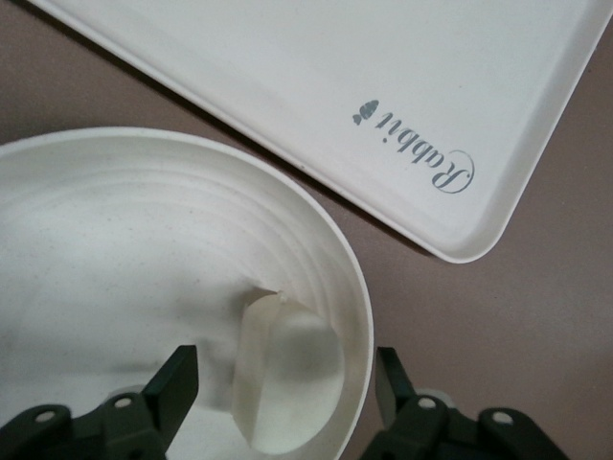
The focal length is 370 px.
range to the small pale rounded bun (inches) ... 5.8
